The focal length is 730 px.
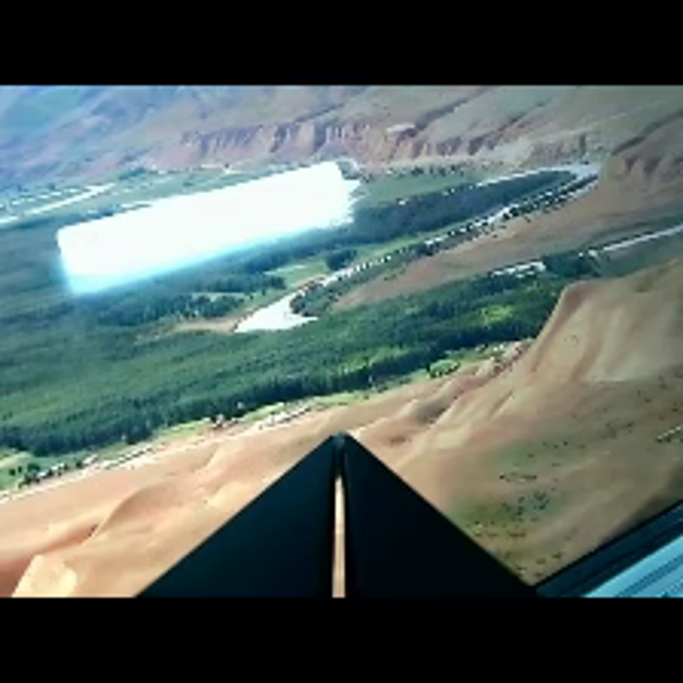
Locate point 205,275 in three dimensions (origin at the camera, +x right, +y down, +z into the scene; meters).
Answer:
(-0.090, -0.061, 0.584)

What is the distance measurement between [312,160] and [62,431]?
0.308 metres

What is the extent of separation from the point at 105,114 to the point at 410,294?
11.50 inches

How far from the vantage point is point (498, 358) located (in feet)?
2.136

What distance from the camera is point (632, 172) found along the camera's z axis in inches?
29.39

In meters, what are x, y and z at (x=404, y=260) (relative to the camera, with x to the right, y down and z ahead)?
(0.075, -0.081, 0.645)

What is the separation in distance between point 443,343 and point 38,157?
1.189 feet

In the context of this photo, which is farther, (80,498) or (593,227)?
(593,227)

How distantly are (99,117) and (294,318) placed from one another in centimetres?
22.4

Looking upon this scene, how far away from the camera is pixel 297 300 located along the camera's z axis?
0.604m

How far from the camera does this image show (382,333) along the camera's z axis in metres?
0.622

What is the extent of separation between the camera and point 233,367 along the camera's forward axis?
0.573m

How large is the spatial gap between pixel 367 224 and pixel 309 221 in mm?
53

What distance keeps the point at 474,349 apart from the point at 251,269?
0.683 ft

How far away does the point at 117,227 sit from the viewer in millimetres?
570

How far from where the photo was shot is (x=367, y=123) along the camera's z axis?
662 millimetres

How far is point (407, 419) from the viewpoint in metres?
0.605

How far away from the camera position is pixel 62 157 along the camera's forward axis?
22.41 inches

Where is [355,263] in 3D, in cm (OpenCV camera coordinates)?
(3.1, -7.7, 62.9)
